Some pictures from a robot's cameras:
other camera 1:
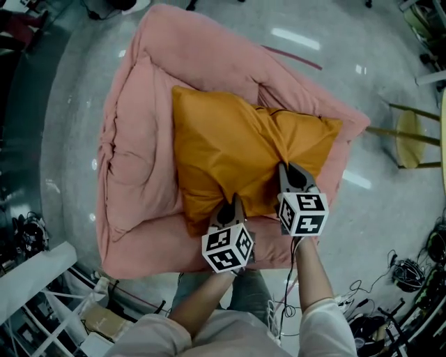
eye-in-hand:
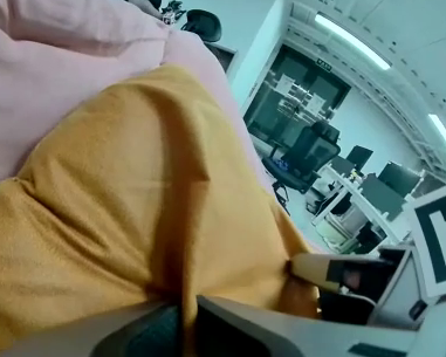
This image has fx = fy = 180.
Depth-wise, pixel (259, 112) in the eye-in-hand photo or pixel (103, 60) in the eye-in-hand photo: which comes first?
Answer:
pixel (103, 60) in the eye-in-hand photo
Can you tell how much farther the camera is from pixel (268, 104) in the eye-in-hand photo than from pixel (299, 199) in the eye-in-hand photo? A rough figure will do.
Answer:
1.3 m
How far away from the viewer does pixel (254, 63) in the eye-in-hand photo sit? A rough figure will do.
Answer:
2.4 m
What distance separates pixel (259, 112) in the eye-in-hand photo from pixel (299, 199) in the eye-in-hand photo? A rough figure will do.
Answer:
2.4 m
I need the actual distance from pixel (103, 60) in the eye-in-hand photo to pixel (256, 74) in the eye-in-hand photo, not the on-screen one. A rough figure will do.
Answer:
3.4 m
